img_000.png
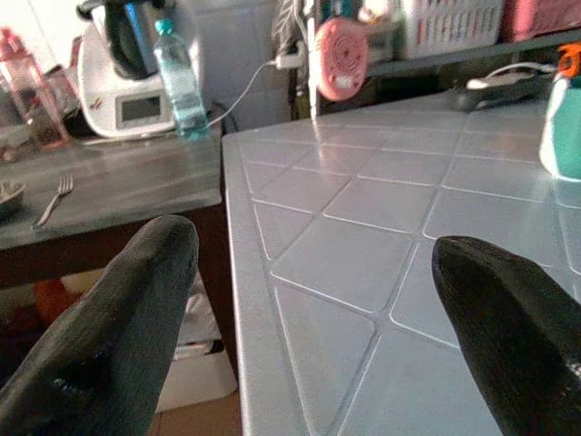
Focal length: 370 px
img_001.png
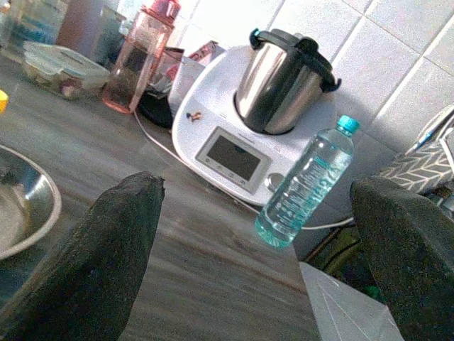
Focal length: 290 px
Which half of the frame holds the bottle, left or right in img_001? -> right
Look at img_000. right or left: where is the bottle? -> left
